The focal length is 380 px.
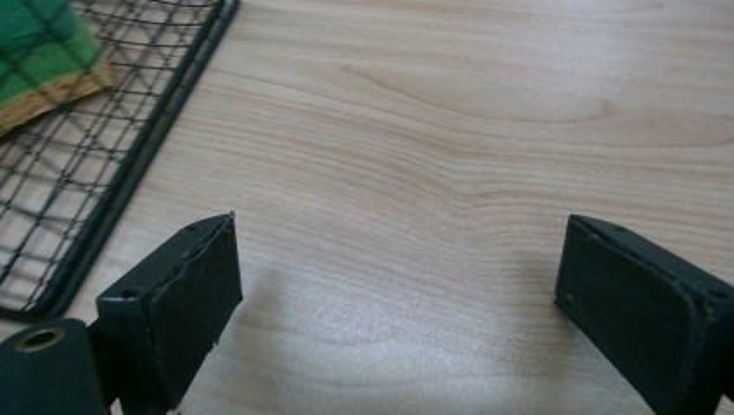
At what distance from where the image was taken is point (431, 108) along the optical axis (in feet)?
0.440

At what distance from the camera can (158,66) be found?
147mm

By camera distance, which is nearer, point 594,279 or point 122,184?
point 594,279

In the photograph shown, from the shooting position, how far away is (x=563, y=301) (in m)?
0.099

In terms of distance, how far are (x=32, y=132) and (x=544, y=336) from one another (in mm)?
181

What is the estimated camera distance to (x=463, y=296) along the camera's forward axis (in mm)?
103

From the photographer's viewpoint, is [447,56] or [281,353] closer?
[281,353]

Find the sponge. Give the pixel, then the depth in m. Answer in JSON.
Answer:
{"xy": [38, 42], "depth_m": 0.120}

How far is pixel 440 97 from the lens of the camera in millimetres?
136

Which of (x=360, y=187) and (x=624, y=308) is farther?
(x=360, y=187)

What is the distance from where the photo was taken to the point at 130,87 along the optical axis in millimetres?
143

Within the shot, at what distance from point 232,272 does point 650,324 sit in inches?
3.25

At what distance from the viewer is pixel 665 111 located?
13.0 cm

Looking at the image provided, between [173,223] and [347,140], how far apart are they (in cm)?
6.1

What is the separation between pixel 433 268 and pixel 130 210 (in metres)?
0.096

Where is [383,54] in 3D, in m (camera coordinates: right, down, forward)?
(0.007, -0.060, 0.147)

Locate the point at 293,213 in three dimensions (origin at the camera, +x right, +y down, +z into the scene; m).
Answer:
(-0.023, 0.002, 0.116)

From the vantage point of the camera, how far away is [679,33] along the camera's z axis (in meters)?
0.148
